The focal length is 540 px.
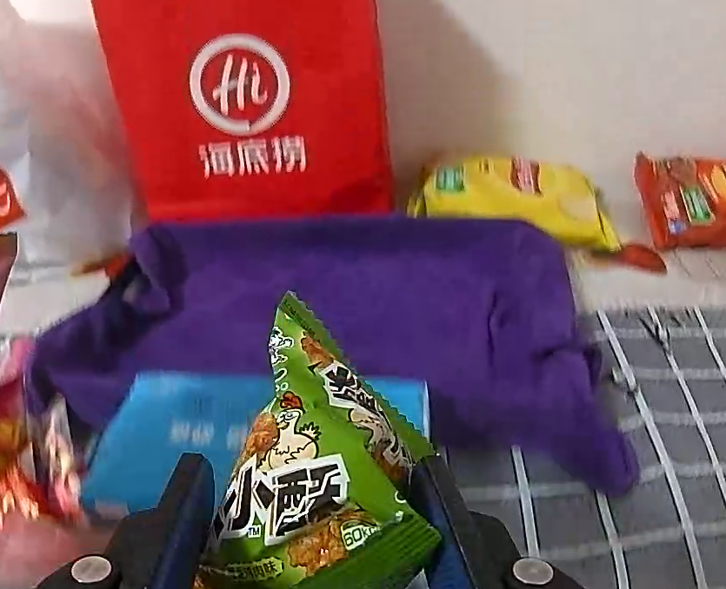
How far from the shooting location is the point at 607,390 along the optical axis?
30.6cm

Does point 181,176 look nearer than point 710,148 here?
Yes

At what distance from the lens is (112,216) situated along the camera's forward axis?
47.4 cm

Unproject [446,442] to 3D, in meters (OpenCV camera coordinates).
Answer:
(0.046, 0.080, 0.282)

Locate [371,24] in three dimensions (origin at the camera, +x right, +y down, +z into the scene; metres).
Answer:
(0.010, -0.200, 0.363)

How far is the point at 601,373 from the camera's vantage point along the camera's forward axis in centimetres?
31.8

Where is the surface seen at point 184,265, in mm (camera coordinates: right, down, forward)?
(-155, -27, 450)

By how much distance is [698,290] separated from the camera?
1.298 feet

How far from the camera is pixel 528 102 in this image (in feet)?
1.634

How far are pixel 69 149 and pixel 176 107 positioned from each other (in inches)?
4.41

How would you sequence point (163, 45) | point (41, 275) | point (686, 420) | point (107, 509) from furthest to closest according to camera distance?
point (41, 275)
point (163, 45)
point (686, 420)
point (107, 509)

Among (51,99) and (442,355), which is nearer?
(442,355)

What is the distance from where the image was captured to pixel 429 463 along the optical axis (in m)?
0.107

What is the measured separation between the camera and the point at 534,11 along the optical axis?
0.443 m

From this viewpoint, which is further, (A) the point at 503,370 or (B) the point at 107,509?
(A) the point at 503,370

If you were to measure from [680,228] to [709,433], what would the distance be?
243 millimetres

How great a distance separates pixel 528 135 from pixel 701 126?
8.27 inches

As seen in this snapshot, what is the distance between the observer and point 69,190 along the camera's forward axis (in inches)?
17.07

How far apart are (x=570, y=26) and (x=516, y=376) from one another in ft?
1.166

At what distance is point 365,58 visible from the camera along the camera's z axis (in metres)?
0.380

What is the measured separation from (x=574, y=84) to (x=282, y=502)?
0.516m

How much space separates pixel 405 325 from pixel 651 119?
1.217 feet

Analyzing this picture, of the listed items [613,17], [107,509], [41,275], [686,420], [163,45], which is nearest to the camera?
[107,509]
